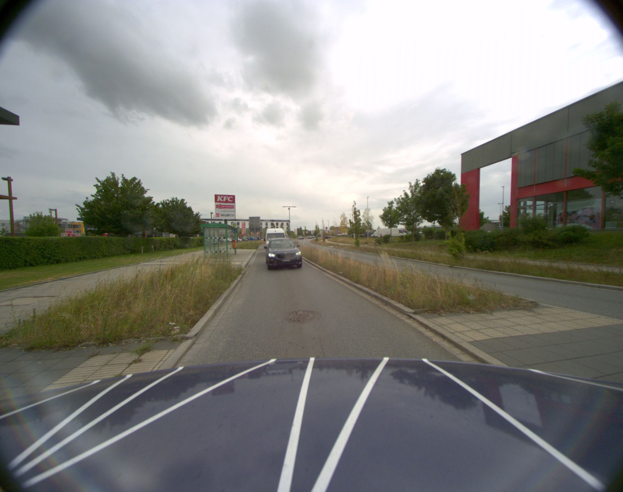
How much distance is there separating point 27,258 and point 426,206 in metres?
27.5

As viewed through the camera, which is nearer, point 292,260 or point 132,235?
point 292,260

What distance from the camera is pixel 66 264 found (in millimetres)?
11890

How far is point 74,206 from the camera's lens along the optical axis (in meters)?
16.9

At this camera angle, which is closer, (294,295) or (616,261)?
(294,295)

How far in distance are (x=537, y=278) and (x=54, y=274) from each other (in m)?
19.5

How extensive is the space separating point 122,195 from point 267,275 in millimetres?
15237

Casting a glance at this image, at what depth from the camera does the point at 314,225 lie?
5639 cm

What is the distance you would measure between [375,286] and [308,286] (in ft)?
8.40

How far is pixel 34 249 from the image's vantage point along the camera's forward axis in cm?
1019

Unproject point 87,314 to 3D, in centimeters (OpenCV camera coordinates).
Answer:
(-428, 125, 415)

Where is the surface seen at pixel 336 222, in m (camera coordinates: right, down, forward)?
(7.40, -7.96, 66.94)

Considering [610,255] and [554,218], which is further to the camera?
[554,218]

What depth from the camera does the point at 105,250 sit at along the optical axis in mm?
14707

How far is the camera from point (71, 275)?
8996mm

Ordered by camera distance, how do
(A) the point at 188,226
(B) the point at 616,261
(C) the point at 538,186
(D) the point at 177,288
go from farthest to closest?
(A) the point at 188,226, (C) the point at 538,186, (B) the point at 616,261, (D) the point at 177,288

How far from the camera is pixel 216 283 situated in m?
7.26

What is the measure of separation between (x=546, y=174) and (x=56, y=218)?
58994 mm

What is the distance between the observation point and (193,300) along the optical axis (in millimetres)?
5281

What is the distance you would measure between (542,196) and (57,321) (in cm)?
3591

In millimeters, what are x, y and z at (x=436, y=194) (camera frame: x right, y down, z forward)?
(12217, -5289, 21515)

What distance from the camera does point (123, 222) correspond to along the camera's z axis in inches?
662

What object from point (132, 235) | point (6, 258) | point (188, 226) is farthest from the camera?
point (188, 226)
